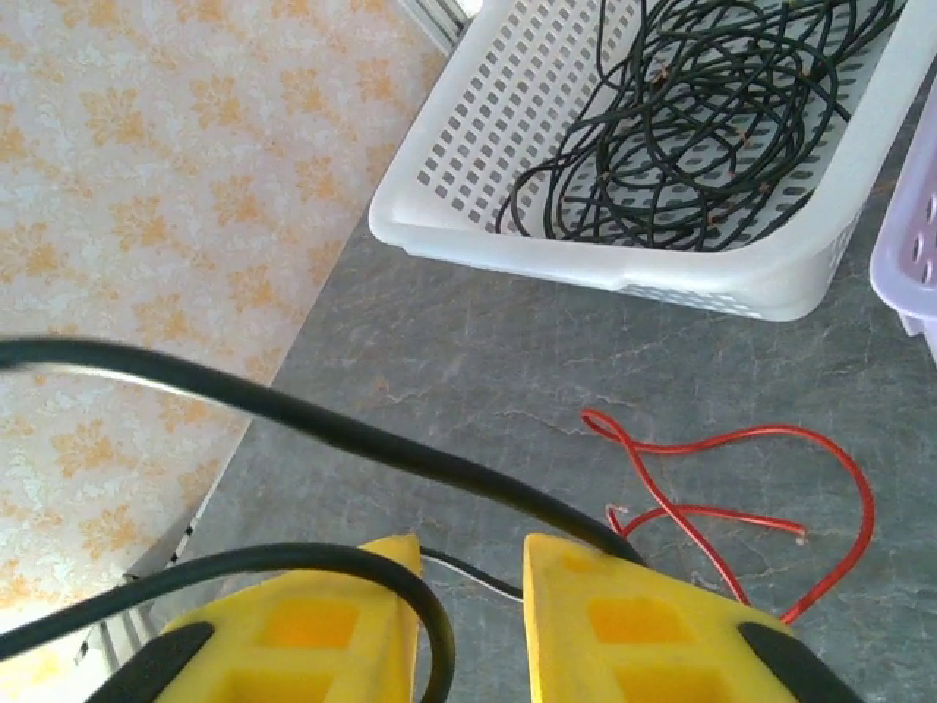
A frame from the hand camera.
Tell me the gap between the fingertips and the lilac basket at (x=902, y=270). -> 15.3 cm
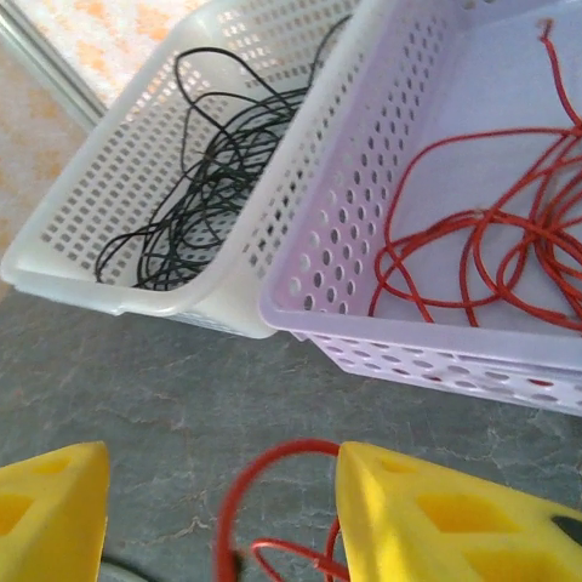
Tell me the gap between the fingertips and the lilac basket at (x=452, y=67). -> 38.0 cm
